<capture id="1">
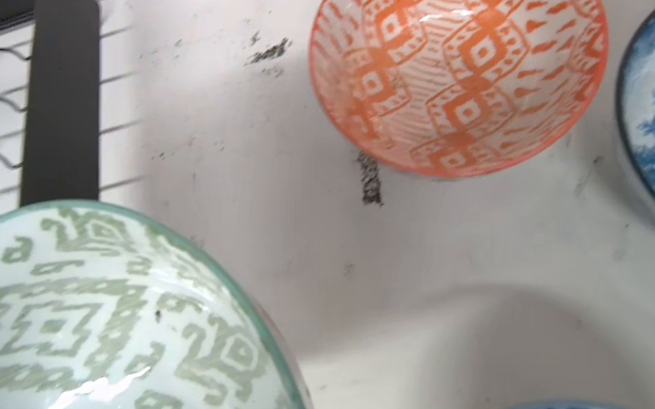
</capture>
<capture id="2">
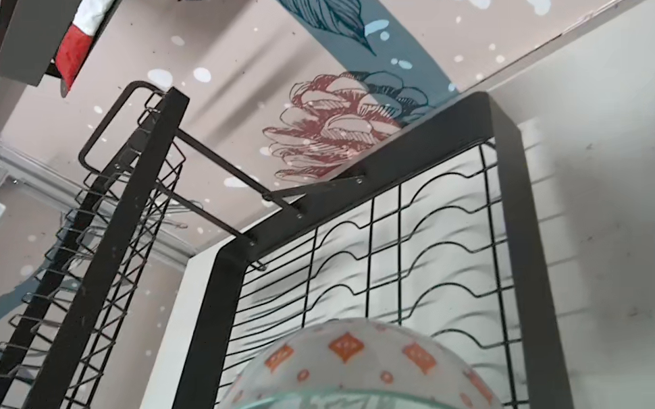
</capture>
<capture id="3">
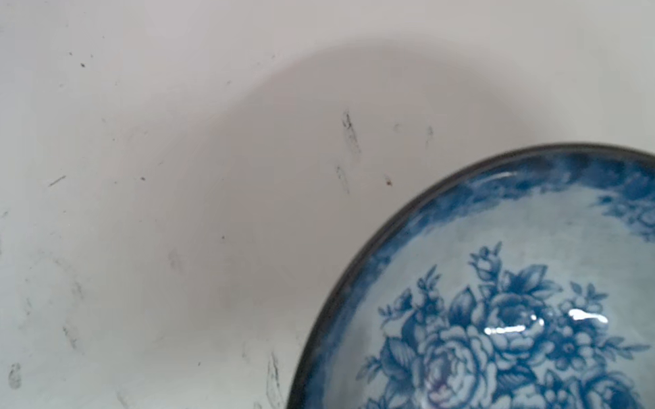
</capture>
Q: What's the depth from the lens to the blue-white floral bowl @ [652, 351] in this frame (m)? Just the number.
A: 0.110
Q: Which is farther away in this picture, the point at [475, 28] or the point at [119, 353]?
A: point at [475, 28]
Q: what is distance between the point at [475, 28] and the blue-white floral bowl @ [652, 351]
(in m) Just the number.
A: 0.102
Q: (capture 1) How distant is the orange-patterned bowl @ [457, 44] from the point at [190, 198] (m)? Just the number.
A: 0.162
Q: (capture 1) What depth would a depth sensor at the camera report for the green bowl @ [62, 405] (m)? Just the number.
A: 0.137
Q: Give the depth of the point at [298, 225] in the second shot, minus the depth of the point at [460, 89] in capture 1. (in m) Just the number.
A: 0.318
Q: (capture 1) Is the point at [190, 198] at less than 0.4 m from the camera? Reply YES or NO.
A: YES.
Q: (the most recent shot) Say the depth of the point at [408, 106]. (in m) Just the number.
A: 0.148
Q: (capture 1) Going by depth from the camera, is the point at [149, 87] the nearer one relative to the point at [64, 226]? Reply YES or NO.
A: NO.
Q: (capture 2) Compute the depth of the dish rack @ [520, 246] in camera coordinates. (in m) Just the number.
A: 0.294
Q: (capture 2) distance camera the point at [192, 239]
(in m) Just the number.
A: 0.896
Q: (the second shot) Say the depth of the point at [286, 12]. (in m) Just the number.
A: 0.498
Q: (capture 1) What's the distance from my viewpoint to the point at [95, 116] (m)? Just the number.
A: 0.244
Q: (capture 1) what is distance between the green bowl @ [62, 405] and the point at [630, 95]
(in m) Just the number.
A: 0.225
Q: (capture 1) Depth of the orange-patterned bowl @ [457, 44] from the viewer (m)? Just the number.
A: 0.232
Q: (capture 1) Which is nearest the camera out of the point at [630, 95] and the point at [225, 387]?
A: point at [225, 387]
